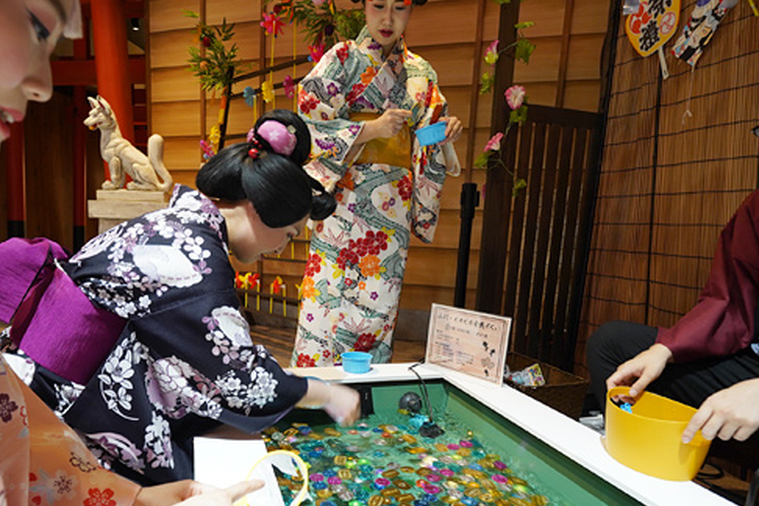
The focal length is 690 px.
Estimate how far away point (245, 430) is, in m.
0.934
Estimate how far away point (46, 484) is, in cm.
67.7
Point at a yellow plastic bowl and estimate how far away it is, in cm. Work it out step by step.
Pixel: (653, 436)
Edges: (605, 405), (700, 467)
Apparent span = sqrt((700 - 605)^2 + (467 - 405)^2) = 113 px
Real span: about 13.7 cm
Depth = focal length * real span / apparent span = 690 * 13.7 / 113 = 83.7 cm
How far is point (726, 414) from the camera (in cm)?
84.6
